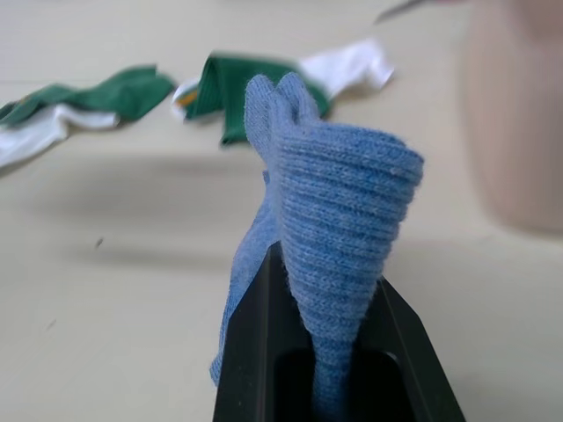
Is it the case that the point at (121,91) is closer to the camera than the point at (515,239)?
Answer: no
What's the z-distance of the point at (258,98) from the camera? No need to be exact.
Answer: The depth is 4 inches.
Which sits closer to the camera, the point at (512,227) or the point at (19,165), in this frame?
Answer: It looks like the point at (512,227) is nearer.
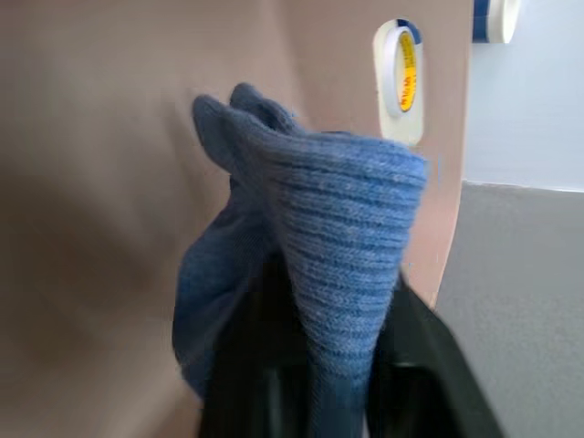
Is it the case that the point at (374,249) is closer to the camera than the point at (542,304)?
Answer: yes
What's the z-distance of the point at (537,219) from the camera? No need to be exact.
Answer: The depth is 19 inches.
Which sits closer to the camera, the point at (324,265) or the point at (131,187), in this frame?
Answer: It looks like the point at (324,265) is nearer.
